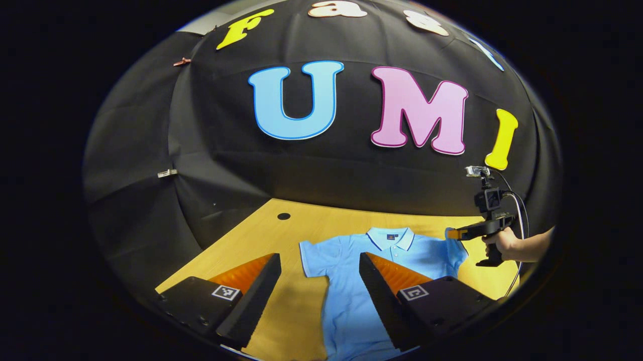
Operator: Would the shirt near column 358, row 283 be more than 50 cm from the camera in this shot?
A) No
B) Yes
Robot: A
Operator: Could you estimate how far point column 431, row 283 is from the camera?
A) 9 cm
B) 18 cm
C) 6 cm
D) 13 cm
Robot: C
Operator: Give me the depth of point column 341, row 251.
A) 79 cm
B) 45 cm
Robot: B
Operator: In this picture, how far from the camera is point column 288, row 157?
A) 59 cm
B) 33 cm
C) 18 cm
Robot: A
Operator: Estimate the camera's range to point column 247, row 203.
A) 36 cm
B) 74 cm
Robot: B
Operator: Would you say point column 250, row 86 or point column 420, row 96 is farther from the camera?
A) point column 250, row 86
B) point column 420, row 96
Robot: A
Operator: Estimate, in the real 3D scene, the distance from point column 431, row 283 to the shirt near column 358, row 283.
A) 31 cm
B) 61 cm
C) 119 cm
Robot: A
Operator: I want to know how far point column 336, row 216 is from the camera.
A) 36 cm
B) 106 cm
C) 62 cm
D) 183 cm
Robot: C
